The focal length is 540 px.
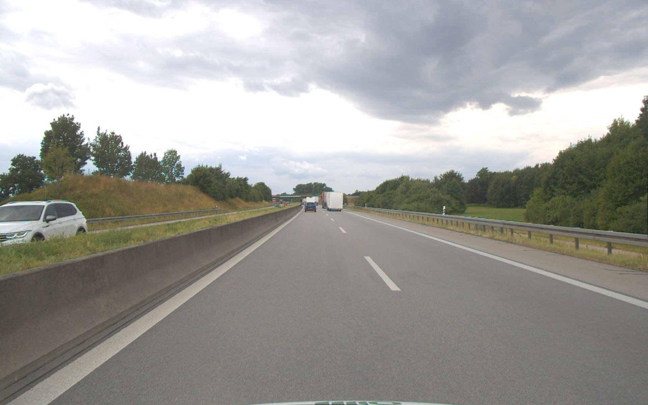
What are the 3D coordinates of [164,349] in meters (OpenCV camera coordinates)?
(-1.71, 1.49, 5.67)

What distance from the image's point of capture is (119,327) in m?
6.63

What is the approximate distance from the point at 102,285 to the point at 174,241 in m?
3.68

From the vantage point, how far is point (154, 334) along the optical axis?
6296mm

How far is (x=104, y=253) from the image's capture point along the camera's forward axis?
24.1 feet

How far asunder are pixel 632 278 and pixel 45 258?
10.7 m

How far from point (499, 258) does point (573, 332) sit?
344 inches

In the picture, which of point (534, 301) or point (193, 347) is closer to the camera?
point (193, 347)

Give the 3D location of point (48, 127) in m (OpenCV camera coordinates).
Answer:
(-31.83, -7.73, 61.84)

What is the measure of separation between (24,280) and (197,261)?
675 cm

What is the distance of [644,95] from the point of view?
216 ft

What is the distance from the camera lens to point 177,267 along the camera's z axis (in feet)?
34.0

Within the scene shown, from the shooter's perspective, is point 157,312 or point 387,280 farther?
point 387,280

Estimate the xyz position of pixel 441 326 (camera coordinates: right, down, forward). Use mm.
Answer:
(1399, 1509, 6762)

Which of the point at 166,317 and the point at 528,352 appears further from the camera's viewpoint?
the point at 166,317

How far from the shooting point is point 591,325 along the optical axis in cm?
693

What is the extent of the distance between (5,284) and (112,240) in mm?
4546

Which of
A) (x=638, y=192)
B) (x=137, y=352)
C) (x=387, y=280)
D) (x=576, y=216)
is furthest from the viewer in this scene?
(x=576, y=216)

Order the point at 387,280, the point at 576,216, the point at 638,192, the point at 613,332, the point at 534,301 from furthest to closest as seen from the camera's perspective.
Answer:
1. the point at 576,216
2. the point at 638,192
3. the point at 387,280
4. the point at 534,301
5. the point at 613,332

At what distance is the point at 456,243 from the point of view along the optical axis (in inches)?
801

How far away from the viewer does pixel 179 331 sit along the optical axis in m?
6.37

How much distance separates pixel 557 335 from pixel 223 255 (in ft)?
32.3

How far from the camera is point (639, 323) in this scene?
6960 mm
